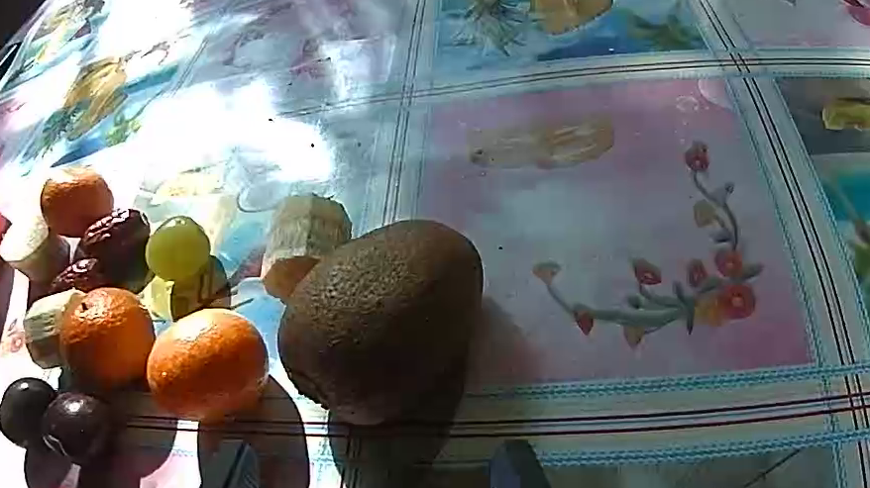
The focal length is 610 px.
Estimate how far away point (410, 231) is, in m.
0.164
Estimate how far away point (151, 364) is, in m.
0.174
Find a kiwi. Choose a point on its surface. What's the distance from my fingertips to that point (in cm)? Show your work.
Where the fingertips would meet: pixel (375, 472), depth ≈ 12.9 cm
Kiwi: pixel (380, 319), depth ≈ 14.9 cm
Ahead = object depth - fingertip depth = 14.9 - 12.9 = 2.0 cm
Right of the fingertips ≈ 0.1 cm
Down from the fingertips ≈ -3.3 cm
Straight-line distance = √(ahead² + right² + down²) = √(2.0² + 0.1² + (-3.3)²) = 3.9 cm
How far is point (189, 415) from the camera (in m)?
0.172
